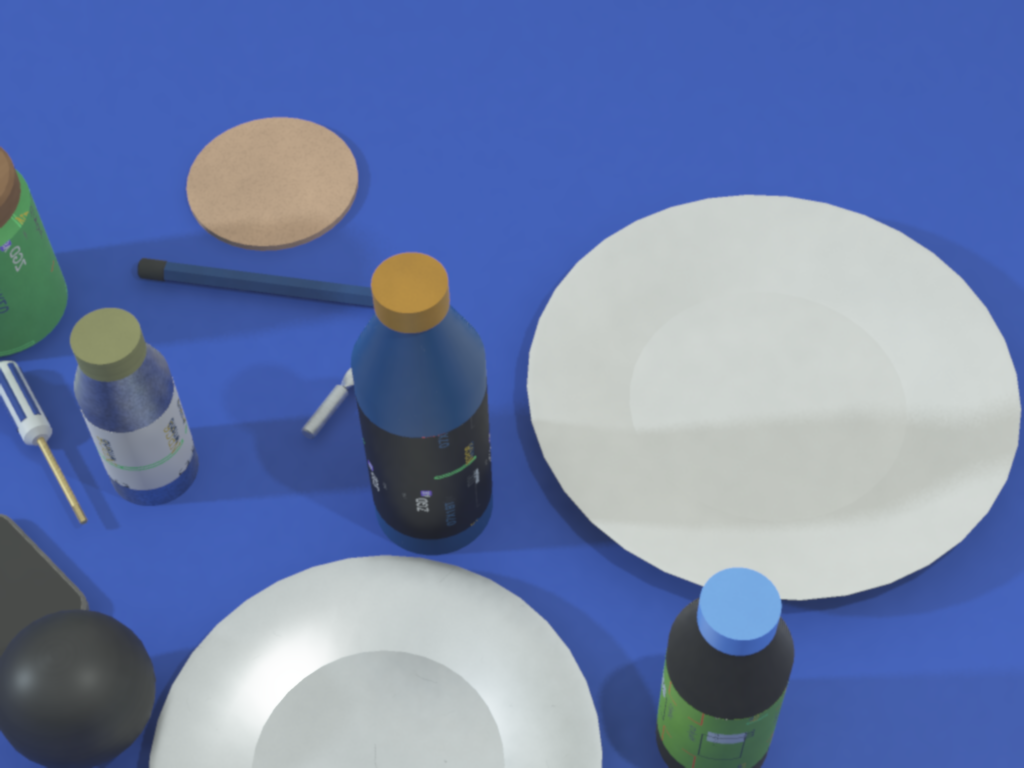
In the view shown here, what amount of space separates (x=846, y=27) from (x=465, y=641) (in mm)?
448

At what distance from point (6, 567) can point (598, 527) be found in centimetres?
27.1

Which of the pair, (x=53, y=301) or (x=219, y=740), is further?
(x=53, y=301)

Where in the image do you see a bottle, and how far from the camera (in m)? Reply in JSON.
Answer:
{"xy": [132, 409], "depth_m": 0.717}

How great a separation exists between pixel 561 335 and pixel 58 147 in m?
0.313

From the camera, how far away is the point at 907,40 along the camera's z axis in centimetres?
94.8

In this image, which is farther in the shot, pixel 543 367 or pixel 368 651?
pixel 543 367

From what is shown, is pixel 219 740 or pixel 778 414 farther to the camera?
pixel 778 414

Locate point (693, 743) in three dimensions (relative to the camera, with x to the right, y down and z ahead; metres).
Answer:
(0.073, 0.145, 0.664)

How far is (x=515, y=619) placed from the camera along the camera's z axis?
2.383 feet

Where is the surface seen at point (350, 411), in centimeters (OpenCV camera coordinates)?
(-7.9, 1.4, 80.9)

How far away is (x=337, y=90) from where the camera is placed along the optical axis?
93.3 cm

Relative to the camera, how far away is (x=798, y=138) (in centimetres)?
90.6

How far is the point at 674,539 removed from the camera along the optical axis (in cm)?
74.8

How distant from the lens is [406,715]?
0.713 meters

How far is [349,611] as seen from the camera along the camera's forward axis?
2.410 feet

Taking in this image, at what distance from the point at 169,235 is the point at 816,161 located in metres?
0.351

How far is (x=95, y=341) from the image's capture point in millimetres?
702
